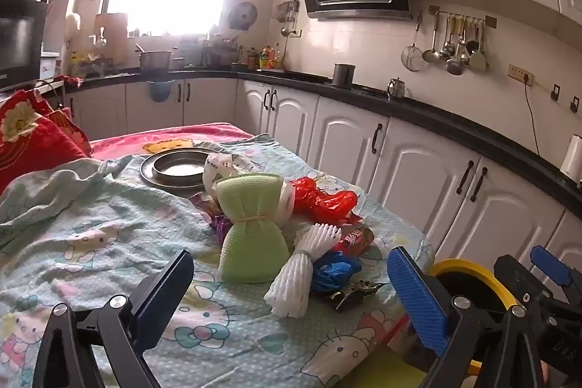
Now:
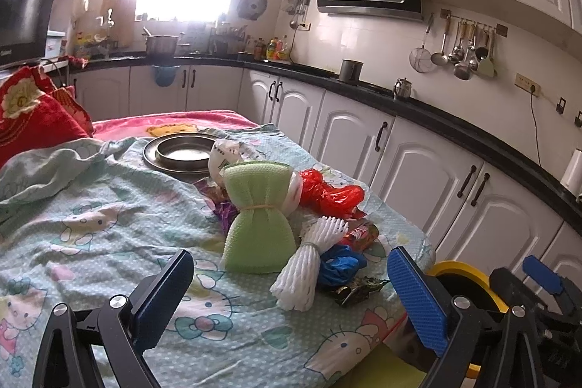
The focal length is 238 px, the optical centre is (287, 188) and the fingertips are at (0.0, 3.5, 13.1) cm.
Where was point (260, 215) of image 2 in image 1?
[253, 226]
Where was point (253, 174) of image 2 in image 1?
[244, 187]
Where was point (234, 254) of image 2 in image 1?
[229, 265]
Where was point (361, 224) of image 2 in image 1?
[356, 229]
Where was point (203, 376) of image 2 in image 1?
[203, 382]
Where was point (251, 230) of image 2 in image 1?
[244, 241]
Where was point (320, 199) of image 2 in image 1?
[314, 206]
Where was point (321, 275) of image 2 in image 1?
[314, 281]
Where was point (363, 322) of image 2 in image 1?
[359, 326]
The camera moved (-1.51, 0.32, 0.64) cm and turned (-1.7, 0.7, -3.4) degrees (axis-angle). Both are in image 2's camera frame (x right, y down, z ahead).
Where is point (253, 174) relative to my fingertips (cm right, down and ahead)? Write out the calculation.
Match in image 1: (244, 187)
Lens distortion: small
With the camera's turn undone = (244, 187) rotated by (1.7, -0.7, 3.4) degrees = (241, 177)
Disparity in x = 241 - 253 = -12 px
Pixels from centre = 241 - 287 = -46 px
Depth = (focal length · move right - pixels from centre · move ahead) / disparity = (238 · (-1.51) - (-46) · 0.64) / (-12) = (-359.38 - (-29.44)) / (-12) = -329.94 / (-12) = 27.5 cm
Right of the camera = (x - centre x) · depth / focal length = (253 - 287) · 27.5 / 238 = -3.9 cm
Down from the camera = (y - centre y) · depth / focal length = (174 - 188) · 27.5 / 238 = -1.6 cm
From the fingertips = (right, down, depth) - fingertips = (-3.9, -1.6, 27.5) - (0.0, 3.5, 13.1) = (-3.9, -5.1, 14.4) cm
Between the fingers? no
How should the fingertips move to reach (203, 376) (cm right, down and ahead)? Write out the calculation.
Match in image 1: (203, 382)
Lens distortion: too large to triangulate
Estimated depth ≈ 14.2 cm
Right of the camera ≈ -6.9 cm
Down from the camera ≈ 15.6 cm
From the fingertips = (right, down, depth) - fingertips = (-6.9, 15.6, 14.2) - (0.0, 3.5, 13.1) = (-6.9, 12.1, 1.1) cm
Between the fingers? no
